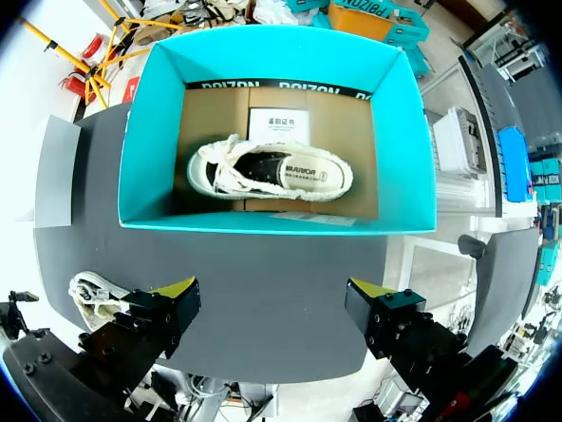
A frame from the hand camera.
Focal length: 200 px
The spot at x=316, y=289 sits 35.4 centimeters from the camera.
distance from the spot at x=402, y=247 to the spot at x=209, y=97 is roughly 53.5 centimeters
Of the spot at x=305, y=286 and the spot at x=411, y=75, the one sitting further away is the spot at x=305, y=286.
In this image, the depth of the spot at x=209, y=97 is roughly 33.8 centimeters.
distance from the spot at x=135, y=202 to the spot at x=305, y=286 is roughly 31.5 centimeters
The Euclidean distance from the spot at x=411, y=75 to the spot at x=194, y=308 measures 38.0 centimeters.
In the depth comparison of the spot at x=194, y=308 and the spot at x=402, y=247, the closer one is the spot at x=194, y=308.
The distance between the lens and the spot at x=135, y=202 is 21.9 centimeters.
